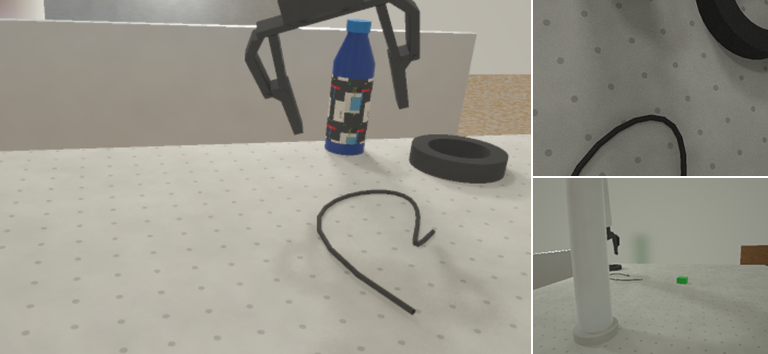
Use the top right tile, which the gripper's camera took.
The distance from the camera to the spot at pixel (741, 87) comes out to 29.9 cm.
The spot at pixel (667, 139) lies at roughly 26.2 cm from the camera.
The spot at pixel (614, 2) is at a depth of 26.3 cm.
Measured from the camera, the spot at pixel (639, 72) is 26.2 cm away.
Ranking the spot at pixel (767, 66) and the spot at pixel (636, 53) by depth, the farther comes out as the spot at pixel (767, 66).
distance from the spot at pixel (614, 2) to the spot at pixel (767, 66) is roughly 15.2 cm
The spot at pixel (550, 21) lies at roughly 24.1 cm from the camera.
